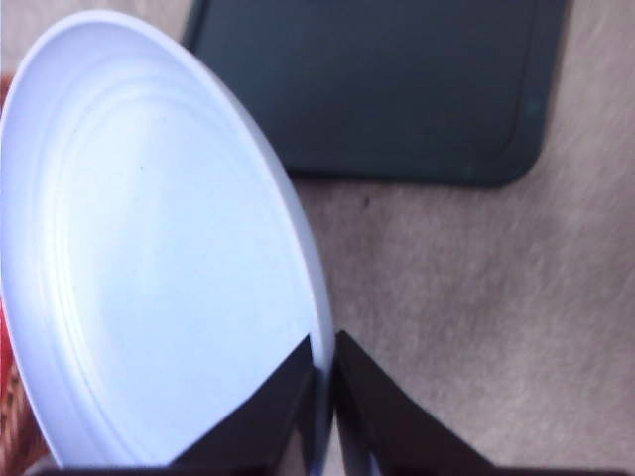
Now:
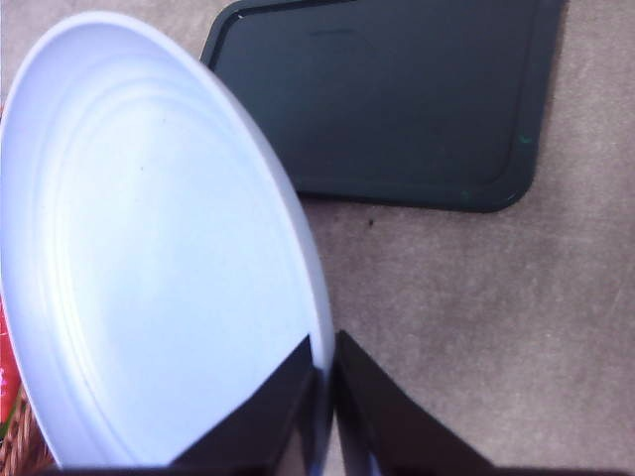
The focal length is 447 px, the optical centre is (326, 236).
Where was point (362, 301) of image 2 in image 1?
[359, 285]
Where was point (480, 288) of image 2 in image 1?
[482, 270]
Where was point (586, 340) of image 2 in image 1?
[596, 326]
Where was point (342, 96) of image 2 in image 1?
[335, 64]
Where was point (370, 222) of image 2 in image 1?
[366, 200]
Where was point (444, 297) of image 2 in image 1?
[445, 281]
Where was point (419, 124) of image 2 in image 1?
[416, 93]
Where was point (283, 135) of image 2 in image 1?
[273, 108]
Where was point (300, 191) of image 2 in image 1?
[292, 169]
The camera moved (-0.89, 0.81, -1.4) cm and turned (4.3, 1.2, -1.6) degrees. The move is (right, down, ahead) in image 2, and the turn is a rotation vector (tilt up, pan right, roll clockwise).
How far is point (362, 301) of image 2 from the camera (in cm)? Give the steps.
In image 1: (359, 285)
Lens distortion: small
With the camera's turn undone = (359, 285) rotated by (-4.3, -1.2, 1.6) degrees = (348, 320)
Parallax in y = 320 - 301 = 19 px
Pixels from centre = 320 - 236 = 84 px
Depth = (focal length × move down - pixels from centre × move ahead) / parallax = (447 × 0.81 - 84 × (-1.4)) / 19 = (362.07 - (-117.6)) / 19 = 479.67 / 19 = 25.2 cm
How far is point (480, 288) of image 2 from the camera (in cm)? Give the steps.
In image 1: (482, 270)
Lens distortion: small
With the camera's turn undone = (482, 270) rotated by (-4.3, -1.2, 1.6) degrees = (471, 308)
Parallax in y = 308 - 288 = 20 px
Pixels from centre = 308 - 236 = 72 px
Depth = (focal length × move down - pixels from centre × move ahead) / parallax = (447 × 0.81 - 72 × (-1.4)) / 20 = (362.07 - (-100.8)) / 20 = 462.87 / 20 = 23.1 cm
